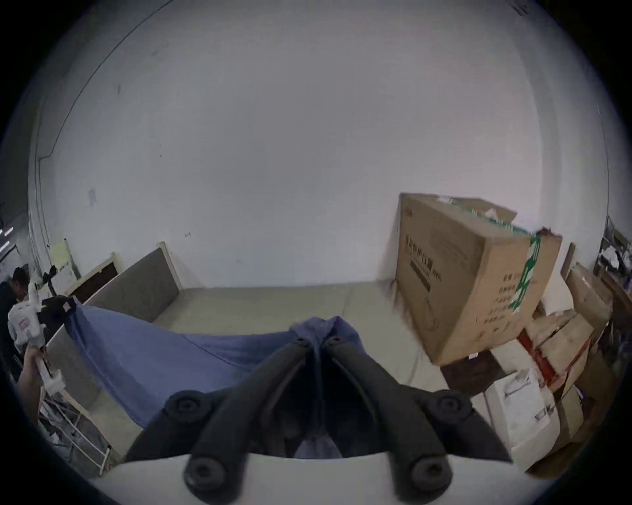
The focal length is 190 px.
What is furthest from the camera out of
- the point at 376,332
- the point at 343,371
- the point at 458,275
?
the point at 376,332

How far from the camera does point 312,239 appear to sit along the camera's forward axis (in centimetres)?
100.7

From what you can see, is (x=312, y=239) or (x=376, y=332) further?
(x=312, y=239)

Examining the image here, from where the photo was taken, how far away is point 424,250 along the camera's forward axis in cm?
67.0

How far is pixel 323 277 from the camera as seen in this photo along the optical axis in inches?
43.38

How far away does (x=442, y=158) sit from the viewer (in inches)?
30.06

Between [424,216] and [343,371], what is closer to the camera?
[343,371]

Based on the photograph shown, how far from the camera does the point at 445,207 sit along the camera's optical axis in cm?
58.7

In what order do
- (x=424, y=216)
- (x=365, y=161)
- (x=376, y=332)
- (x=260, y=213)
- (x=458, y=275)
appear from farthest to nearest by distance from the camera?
(x=260, y=213), (x=365, y=161), (x=376, y=332), (x=424, y=216), (x=458, y=275)

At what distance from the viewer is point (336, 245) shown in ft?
3.333

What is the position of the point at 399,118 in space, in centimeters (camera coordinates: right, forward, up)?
(40.9, 70.1, 65.8)

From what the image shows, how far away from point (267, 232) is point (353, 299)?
0.588m

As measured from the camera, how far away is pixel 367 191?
88.2 cm

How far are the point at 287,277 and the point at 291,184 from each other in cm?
54.3

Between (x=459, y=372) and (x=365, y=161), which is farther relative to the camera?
(x=365, y=161)

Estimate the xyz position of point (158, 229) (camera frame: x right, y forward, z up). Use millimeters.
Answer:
(-1122, 1014, 168)

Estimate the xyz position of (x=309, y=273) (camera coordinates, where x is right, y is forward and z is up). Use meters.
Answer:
(-0.039, 1.097, -0.123)

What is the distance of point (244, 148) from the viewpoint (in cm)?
80.9

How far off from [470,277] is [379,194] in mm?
626

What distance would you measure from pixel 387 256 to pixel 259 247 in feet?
2.414

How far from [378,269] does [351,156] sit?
0.645m

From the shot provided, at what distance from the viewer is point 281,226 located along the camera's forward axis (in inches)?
38.77

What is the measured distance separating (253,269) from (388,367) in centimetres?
90.0
